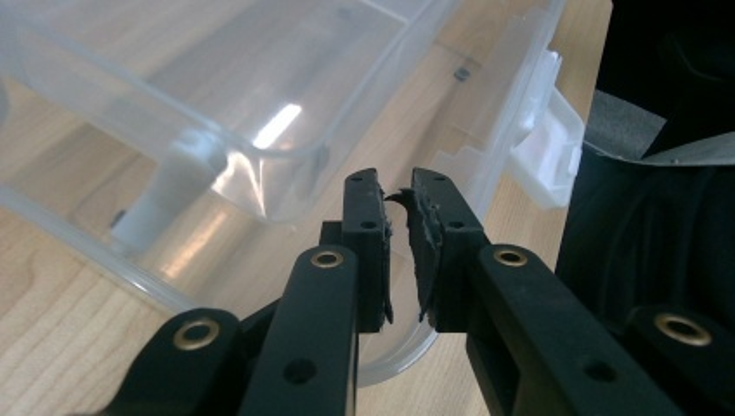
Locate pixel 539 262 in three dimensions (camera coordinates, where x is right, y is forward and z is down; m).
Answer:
(0.034, 0.074, 0.011)

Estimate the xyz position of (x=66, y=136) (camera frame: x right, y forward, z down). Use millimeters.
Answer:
(-182, 226, -44)

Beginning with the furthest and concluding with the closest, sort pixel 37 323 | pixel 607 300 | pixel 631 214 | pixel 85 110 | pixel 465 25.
pixel 465 25, pixel 631 214, pixel 607 300, pixel 85 110, pixel 37 323

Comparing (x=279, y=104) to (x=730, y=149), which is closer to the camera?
(x=279, y=104)

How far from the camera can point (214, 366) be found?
0.175 ft

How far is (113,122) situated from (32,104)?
50 millimetres

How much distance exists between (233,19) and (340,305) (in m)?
0.316

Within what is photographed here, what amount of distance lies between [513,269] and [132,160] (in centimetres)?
23.2

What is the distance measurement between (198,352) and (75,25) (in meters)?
0.324

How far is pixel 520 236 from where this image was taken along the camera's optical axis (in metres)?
0.252

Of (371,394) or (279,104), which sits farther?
(279,104)

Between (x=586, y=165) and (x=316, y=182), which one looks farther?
(x=586, y=165)

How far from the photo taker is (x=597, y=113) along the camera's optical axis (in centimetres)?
139.0

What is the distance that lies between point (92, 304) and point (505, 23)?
0.421m

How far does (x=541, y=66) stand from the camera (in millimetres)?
176

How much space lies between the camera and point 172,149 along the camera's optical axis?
23.3 cm

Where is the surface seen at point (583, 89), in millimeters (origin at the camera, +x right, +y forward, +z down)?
(204, 354, -113)

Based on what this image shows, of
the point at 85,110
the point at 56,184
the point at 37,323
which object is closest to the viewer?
the point at 37,323

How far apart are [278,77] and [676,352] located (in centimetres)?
28.2

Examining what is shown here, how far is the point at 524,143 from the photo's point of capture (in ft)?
0.600

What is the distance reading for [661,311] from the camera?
6.2cm

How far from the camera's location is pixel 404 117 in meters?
0.288

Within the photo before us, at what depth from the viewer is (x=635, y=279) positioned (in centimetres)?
26.1
